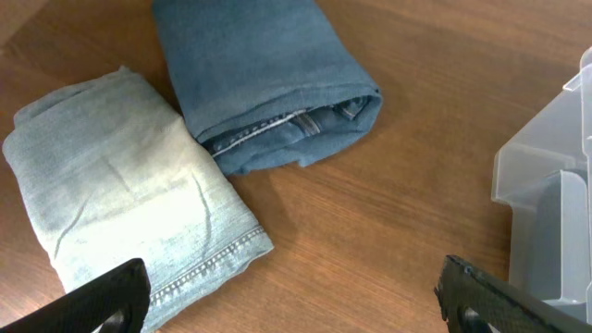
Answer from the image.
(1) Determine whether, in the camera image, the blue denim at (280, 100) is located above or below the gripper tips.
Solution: In the camera image, the blue denim at (280, 100) is above the gripper tips.
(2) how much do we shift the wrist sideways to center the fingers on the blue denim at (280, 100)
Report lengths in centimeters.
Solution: It comes to 1.5 cm left.
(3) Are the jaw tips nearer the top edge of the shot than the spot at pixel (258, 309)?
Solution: Yes.
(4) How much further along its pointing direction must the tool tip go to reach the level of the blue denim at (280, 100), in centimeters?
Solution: The blue denim at (280, 100) is 21.1 cm ahead.
